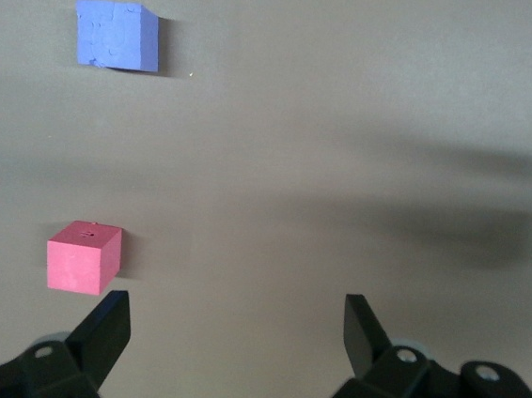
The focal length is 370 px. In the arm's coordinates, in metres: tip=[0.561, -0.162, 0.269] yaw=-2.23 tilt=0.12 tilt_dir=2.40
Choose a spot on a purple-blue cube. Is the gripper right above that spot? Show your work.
Purple-blue cube: pixel (117, 34)
Spot straight below the gripper: (254, 180)
Offset right in the picture ≈ -0.124 m
Offset up in the picture ≈ 0.158 m
Picture right, in the arm's axes = (cos(yaw), sin(yaw)) = (cos(-2.23), sin(-2.23)) = (-0.612, -0.790)
Picture up, in the arm's axes = (-sin(yaw), cos(yaw)) = (0.790, -0.612)
Move = offset right × picture right + offset up × picture up = -0.124 × (-0.612, -0.790) + 0.158 × (0.790, -0.612) = (0.201, 0.001) m
Goal = tip + move = (0.561, -0.162) + (0.201, 0.001) = (0.762, -0.161) m
Distance to move = √(0.201² + 0.001²) = 0.201 m
Lined up (within 0.02 m)? 0.201 ≥ 0.02, so no
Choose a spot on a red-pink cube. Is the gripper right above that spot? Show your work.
Red-pink cube: pixel (84, 260)
Spot straight below the gripper: (254, 180)
Offset right in the picture ≈ -0.189 m
Offset up in the picture ≈ -0.076 m
Picture right, in the arm's axes = (cos(yaw), sin(yaw)) = (cos(-2.23), sin(-2.23)) = (-0.612, -0.790)
Picture up, in the arm's axes = (-sin(yaw), cos(yaw)) = (0.790, -0.612)
Move = offset right × picture right + offset up × picture up = -0.189 × (-0.612, -0.790) + (-0.076) × (0.790, -0.612) = (0.056, 0.196) m
Goal = tip + move = (0.561, -0.162) + (0.056, 0.196) = (0.617, 0.034) m
Distance to move = √(0.056² + 0.196²) = 0.204 m
Lined up (within 0.02 m)? 0.204 ≥ 0.02, so no
